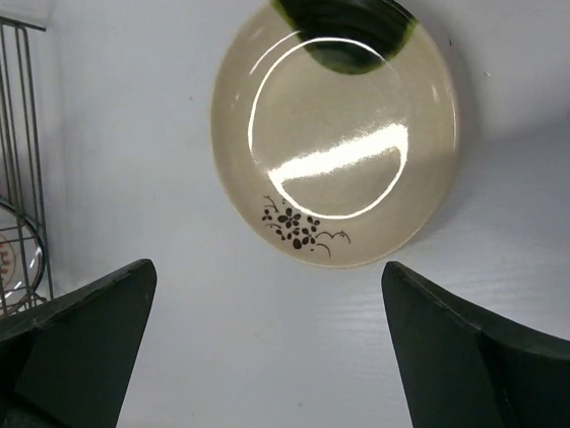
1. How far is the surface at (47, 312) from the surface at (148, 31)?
10.0 in
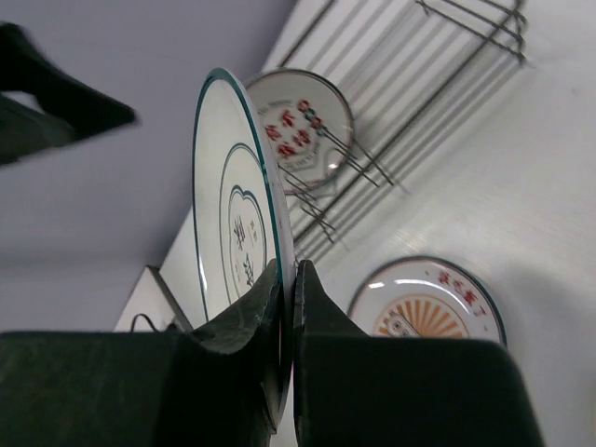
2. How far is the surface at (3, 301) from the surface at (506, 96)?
35.8 in
